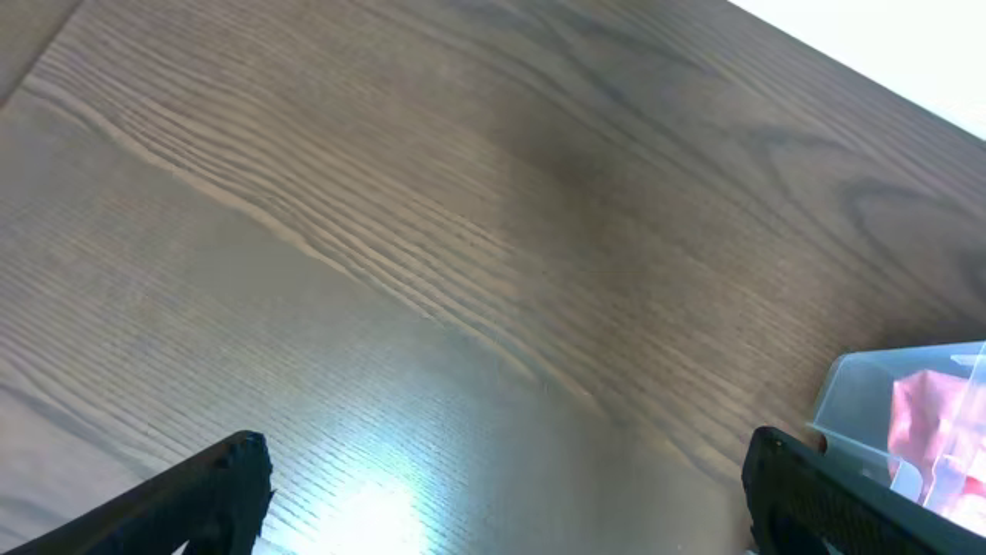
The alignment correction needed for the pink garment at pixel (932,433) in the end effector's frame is 27.9 centimetres right and 15.4 centimetres down.
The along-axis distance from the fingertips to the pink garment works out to 16.9 centimetres.
